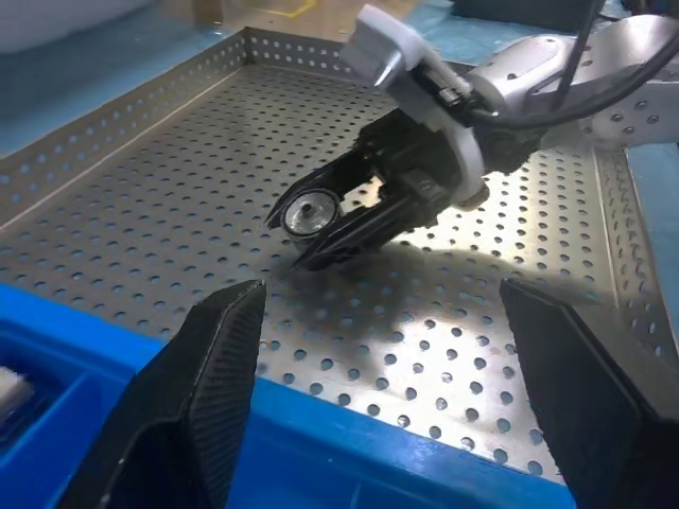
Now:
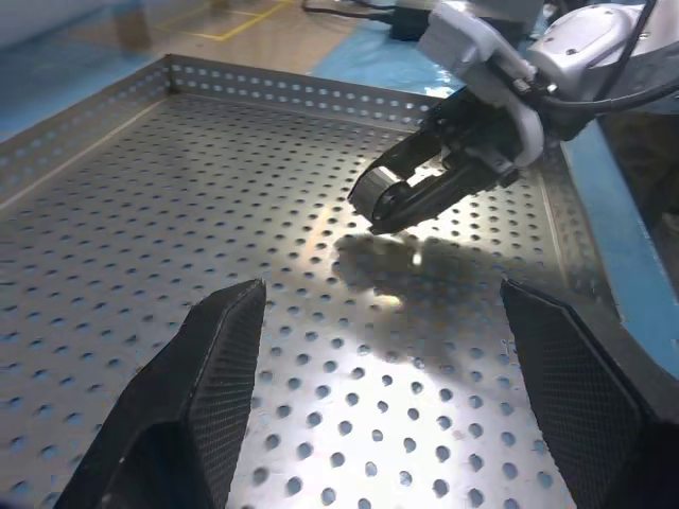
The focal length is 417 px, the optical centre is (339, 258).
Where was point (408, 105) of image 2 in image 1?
hidden
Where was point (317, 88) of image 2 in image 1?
hidden
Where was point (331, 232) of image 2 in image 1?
hidden
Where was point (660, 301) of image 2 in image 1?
out of view
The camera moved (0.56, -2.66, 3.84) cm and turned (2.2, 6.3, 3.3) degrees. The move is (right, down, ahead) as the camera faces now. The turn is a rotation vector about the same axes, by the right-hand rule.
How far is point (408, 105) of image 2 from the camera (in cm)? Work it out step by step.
Same point in image 1: hidden, so can't triangulate
Depth by eye ≈ 41.0 cm
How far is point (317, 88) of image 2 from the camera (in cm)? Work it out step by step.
Same point in image 1: hidden, so can't triangulate
Depth by eye ≈ 42.2 cm
